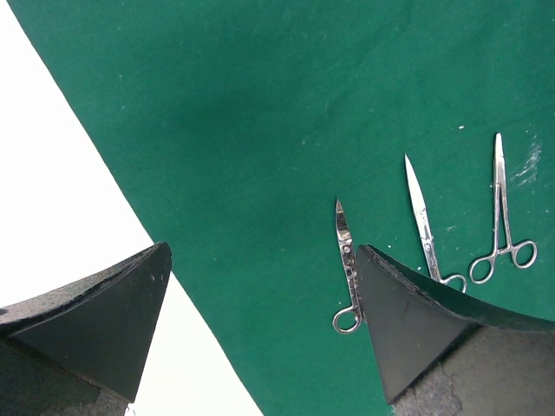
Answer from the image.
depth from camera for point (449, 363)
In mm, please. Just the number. 70
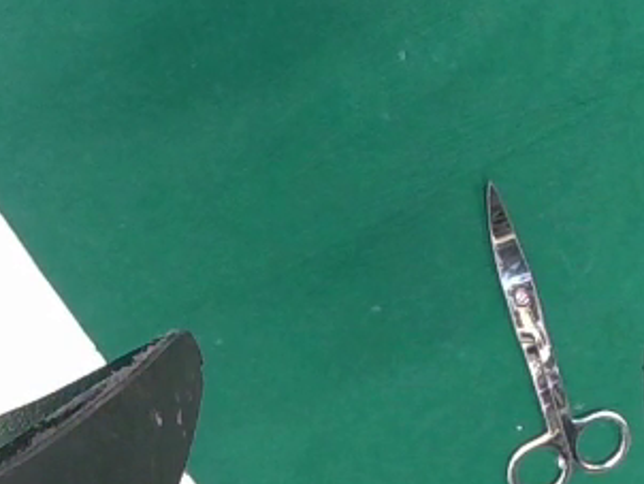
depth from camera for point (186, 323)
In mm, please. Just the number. 288
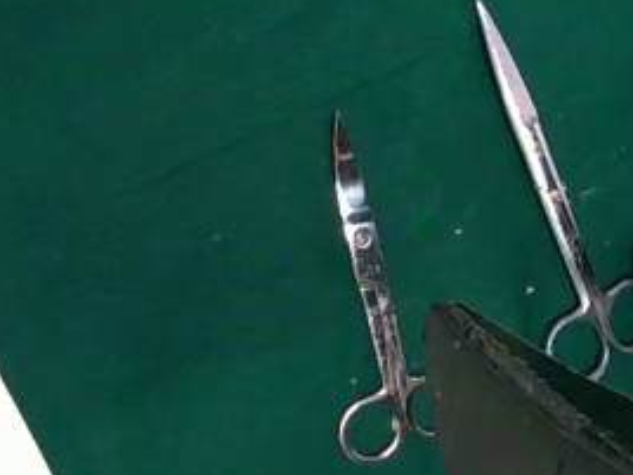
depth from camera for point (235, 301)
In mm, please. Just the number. 320
